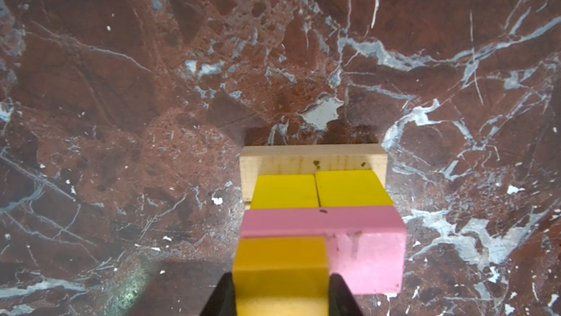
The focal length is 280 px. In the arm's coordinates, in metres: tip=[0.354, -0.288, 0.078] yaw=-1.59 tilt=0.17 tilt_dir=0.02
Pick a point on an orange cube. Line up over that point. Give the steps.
Orange cube: at (279, 272)
Going straight down, the gripper lands at: (284, 294)
Error right in the picture ≈ -0.001 m
Error up in the picture ≈ 0.013 m
Picture right, in the arm's axes = (cos(yaw), sin(yaw)) = (cos(-1.59), sin(-1.59)) = (-0.019, -1.000)
Picture up, in the arm's axes = (-sin(yaw), cos(yaw)) = (1.000, -0.019)
Move = error right · picture right + error up · picture up = -0.001 · (-0.019, -1.000) + 0.013 · (1.000, -0.019) = (0.013, 0.001) m
Target = tip + move = (0.354, -0.288) + (0.013, 0.001) = (0.367, -0.287) m
Length of the move = √(0.013² + 0.001²) = 0.013 m
Lined up before moving (within 0.02 m)? 0.013 < 0.02, so yes
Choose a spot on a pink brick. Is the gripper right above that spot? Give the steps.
Pink brick: at (324, 223)
Going straight down, the gripper lands at: (284, 294)
Error right in the picture ≈ 0.015 m
Error up in the picture ≈ 0.016 m
Picture right, in the arm's axes = (cos(yaw), sin(yaw)) = (cos(-1.59), sin(-1.59)) = (-0.019, -1.000)
Picture up, in the arm's axes = (-sin(yaw), cos(yaw)) = (1.000, -0.019)
Move = error right · picture right + error up · picture up = 0.015 · (-0.019, -1.000) + 0.016 · (1.000, -0.019) = (0.016, -0.015) m
Target = tip + move = (0.354, -0.288) + (0.016, -0.015) = (0.370, -0.303) m
Length of the move = √(0.016² + (-0.015)²) = 0.022 m
Lined up (within 0.02 m)? 0.022 ≥ 0.02, so no
